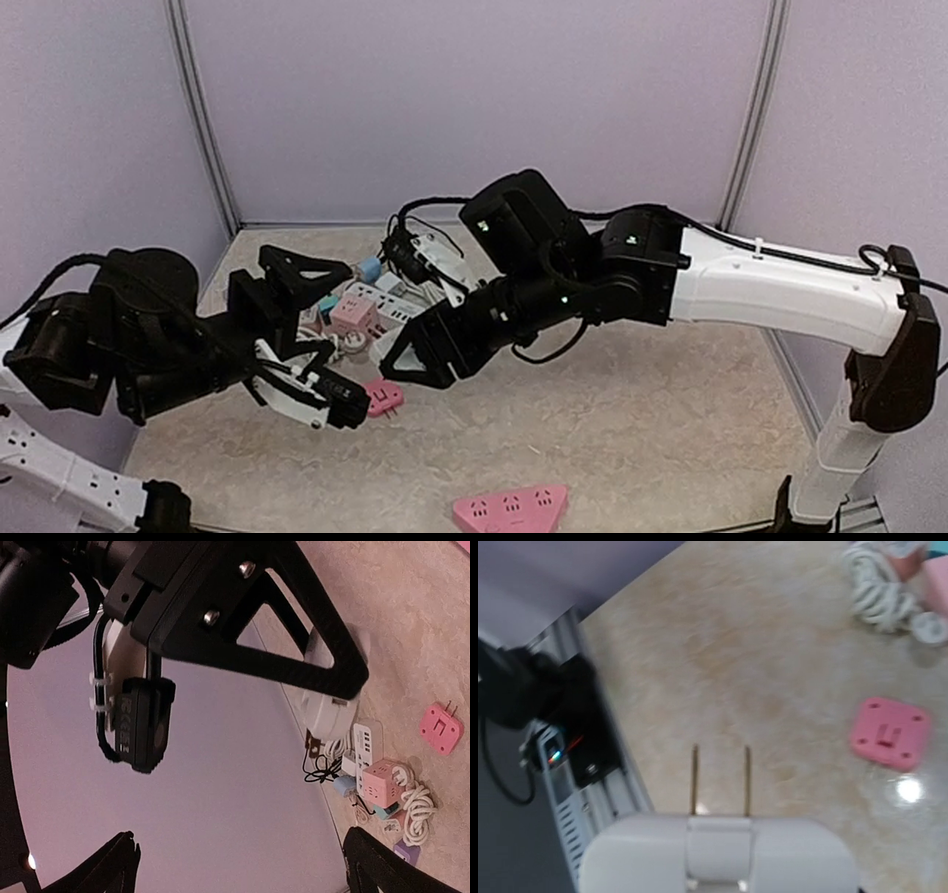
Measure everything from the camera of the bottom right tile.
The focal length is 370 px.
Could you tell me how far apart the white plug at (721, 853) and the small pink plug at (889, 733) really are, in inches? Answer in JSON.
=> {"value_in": 11.0}
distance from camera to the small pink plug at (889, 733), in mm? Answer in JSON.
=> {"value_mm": 311}
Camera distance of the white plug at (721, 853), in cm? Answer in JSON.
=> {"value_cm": 8.0}
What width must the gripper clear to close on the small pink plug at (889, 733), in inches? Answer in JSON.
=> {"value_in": 2.5}
